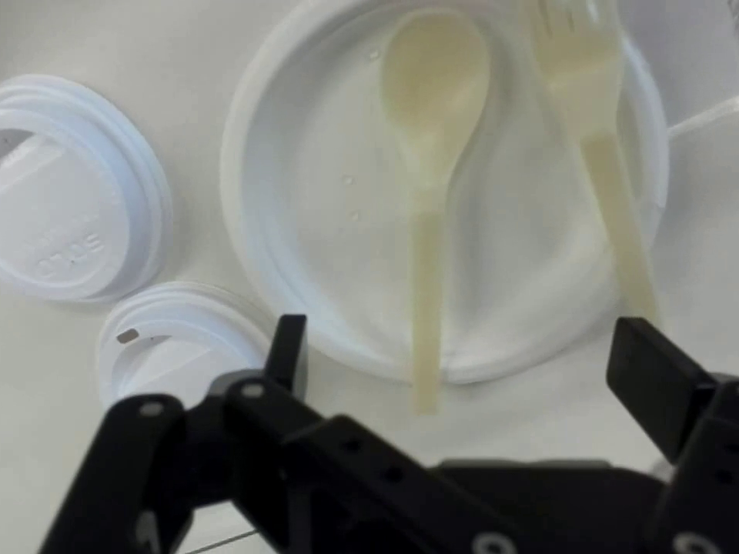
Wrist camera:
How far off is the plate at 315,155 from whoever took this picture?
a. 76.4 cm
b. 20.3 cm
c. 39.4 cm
b

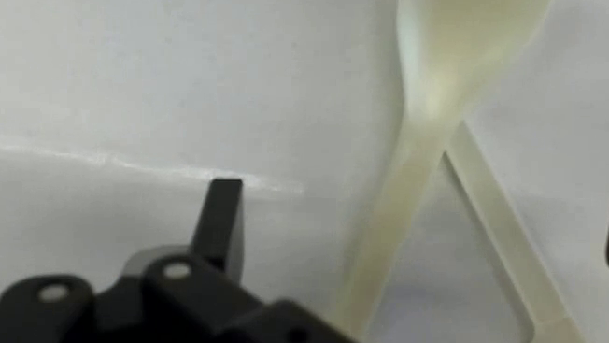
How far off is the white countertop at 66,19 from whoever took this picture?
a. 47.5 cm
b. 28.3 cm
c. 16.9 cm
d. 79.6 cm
c

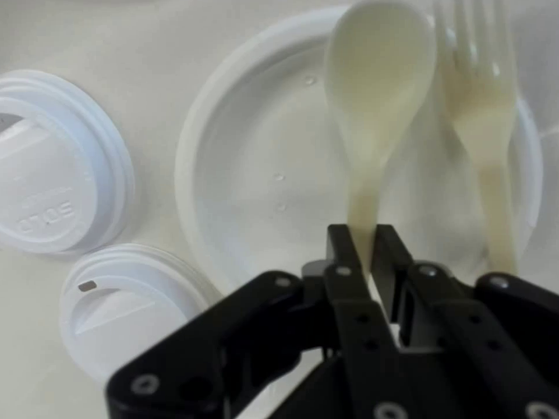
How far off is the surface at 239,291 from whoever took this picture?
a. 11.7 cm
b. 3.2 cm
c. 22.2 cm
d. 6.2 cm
a

